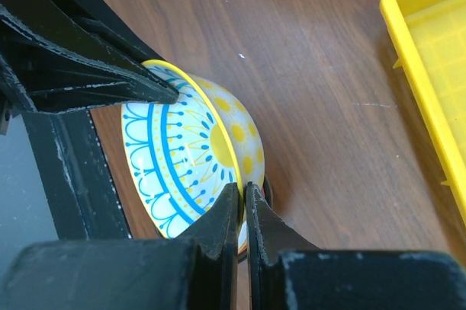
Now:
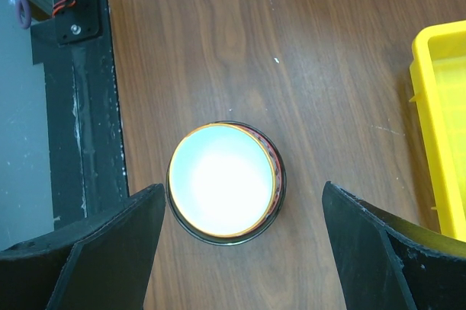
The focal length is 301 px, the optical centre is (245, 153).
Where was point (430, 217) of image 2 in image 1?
[443, 192]
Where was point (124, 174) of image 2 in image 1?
[120, 207]
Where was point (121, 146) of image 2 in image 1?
[111, 180]
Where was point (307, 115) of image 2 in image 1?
[286, 108]
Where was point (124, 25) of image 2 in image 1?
hidden
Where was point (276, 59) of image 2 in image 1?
[241, 55]
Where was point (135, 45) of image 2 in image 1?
hidden
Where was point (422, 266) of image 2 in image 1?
on the gripper
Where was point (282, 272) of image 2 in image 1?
hidden
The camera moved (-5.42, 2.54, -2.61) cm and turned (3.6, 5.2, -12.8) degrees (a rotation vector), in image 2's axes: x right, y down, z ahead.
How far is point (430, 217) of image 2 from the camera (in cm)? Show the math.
Same point in image 1: (443, 192)
Lens distortion: small
Corrected for the turn = (443, 192) rotated by (-3.6, -5.2, 12.8) degrees = (394, 247)
Parallax in x = 394 - 430 = -36 px
Pixels from centre = 394 - 245 = 149 px
Depth = (focal length · move right - pixels from centre · move ahead) / parallax = (301 · (-5.42) - 149 · (-2.61)) / (-36) = (-1631.42 - (-388.89)) / (-36) = -1242.53 / (-36) = 34.5 cm
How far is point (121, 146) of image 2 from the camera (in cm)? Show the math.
Same point in image 1: (111, 180)
Lens distortion: small
Corrected for the turn = (111, 180) rotated by (-3.6, -5.2, 12.8) degrees = (71, 166)
Parallax in x = 71 - 121 = -50 px
Pixels from centre = 71 - 245 = -174 px
Depth = (focal length · move right - pixels from centre · move ahead) / parallax = (301 · (-5.42) - (-174) · (-2.61)) / (-50) = (-1631.42 - 454.14) / (-50) = -2085.56 / (-50) = 41.7 cm
